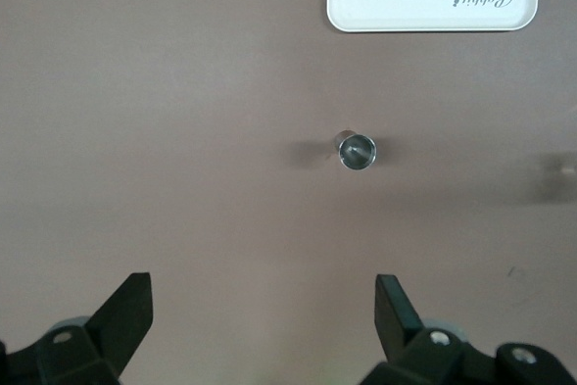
Measured from the camera, the jigger is 500 mm away.
The sideways and vertical offset from the gripper's axis to the jigger is 100 mm right and 35 mm up.
